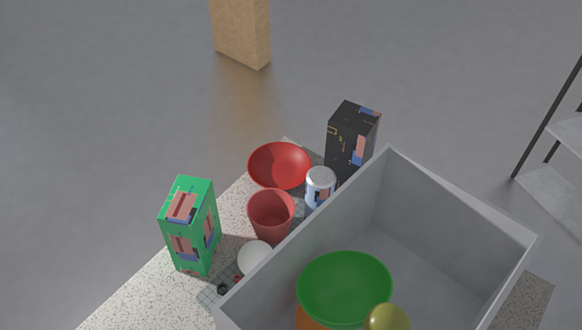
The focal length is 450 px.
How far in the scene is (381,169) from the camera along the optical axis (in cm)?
76.1

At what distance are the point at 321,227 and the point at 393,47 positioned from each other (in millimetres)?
1961

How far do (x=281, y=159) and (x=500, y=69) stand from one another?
1.78 m

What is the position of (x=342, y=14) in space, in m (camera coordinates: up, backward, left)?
(0.881, -2.652, -0.299)

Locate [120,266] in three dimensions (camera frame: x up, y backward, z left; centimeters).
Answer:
(-35.1, -157.1, 59.1)

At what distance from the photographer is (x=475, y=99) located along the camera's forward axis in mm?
2166

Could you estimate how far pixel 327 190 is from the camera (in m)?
0.79

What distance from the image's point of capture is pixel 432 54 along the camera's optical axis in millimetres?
2399

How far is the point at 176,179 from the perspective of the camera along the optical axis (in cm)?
75.1

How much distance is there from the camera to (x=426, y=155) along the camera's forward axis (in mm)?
1925

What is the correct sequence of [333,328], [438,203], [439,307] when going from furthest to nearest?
[439,307] > [438,203] > [333,328]

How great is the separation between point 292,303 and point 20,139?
1706mm

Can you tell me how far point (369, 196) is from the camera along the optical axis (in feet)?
2.61

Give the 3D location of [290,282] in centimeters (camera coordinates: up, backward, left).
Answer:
(-18.5, -71.1, 0.1)

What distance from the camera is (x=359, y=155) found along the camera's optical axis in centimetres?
82.4

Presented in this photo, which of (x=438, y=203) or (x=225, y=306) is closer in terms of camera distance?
(x=225, y=306)

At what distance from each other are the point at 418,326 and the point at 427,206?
0.663 feet

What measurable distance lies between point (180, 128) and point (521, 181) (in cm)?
144.6

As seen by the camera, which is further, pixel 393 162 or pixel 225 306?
pixel 393 162

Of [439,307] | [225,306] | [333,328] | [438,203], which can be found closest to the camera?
[225,306]

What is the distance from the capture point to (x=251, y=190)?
949 millimetres

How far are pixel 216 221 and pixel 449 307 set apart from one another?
0.43 meters
